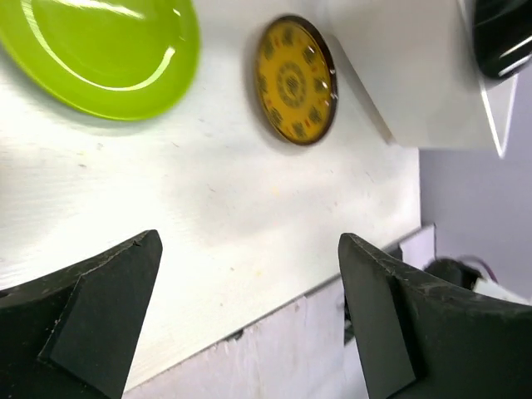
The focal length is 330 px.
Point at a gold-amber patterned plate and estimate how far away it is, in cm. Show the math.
Position in the image: (294, 68)
Opposite edges: (280, 17), (312, 143)
Size in the image = √((312 - 280)² + (143 - 17)²) = 130 px
True size ≈ 14.8 cm
Distance = focal length · true size / size in the image = 330 · 14.8 / 130 = 37.6 cm
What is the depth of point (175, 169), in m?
0.294
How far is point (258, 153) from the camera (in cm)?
36.5
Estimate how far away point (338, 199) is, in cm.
48.3
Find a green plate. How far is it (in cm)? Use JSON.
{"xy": [115, 58], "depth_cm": 24.6}
